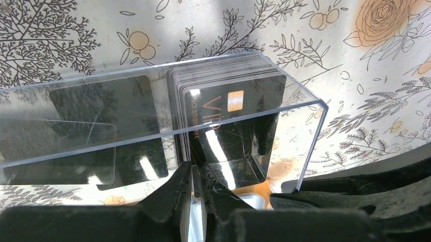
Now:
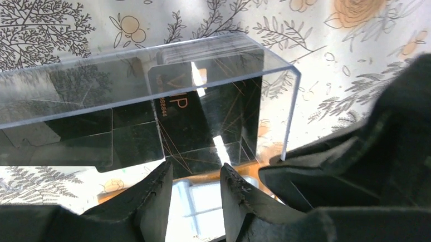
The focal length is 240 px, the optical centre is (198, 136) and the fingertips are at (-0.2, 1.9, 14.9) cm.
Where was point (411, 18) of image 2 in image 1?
out of view
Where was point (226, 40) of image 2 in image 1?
[241, 59]
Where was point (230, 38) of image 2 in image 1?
[246, 57]
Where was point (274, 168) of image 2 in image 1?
[290, 199]
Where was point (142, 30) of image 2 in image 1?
[151, 47]
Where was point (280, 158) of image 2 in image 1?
[296, 188]
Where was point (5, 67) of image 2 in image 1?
[0, 84]
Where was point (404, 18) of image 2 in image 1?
[424, 37]
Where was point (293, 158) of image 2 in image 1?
[312, 192]
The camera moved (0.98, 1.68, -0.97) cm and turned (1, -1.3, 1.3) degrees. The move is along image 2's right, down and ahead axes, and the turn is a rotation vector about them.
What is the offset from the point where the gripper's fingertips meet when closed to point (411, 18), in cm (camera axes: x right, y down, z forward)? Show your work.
In image 1: out of view, so can't triangulate
Depth by eye ≈ 17.8 cm
Right of the camera ≈ 16.0 cm
Down from the camera ≈ -8.9 cm
From the fingertips = (right, down, depth) - fingertips = (16.0, -8.9, 17.8) - (-0.2, 1.9, 14.9) = (16.2, -10.8, 2.9) cm
If I closed now, would that point be between the fingertips? no
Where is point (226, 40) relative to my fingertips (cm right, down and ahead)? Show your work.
In image 1: (241, 59)
Lens distortion: small
Corrected for the turn = (241, 59) rotated by (-1, 1.3, -1.3) degrees = (245, 62)
Disparity in y = 62 - 40 = 22 px
Pixels from centre = 62 - 136 = -74 px
Depth = (focal length * move down - pixels from centre * move ahead) / disparity = (240 * 1.68 - (-74) * (-0.97)) / 22 = (403.2 - 71.78) / 22 = 331.42 / 22 = 15.1 cm
Right of the camera = (x - centre x) * depth / focal length = (226 - 198) * 15.1 / 240 = 1.8 cm
Down from the camera = (y - centre y) * depth / focal length = (40 - 136) * 15.1 / 240 = -6.0 cm
From the fingertips = (right, down, depth) - fingertips = (1.8, -6.0, 15.1) - (-0.2, 1.9, 14.9) = (2.0, -7.9, 0.2) cm
If I closed now, would that point be between the fingertips? no
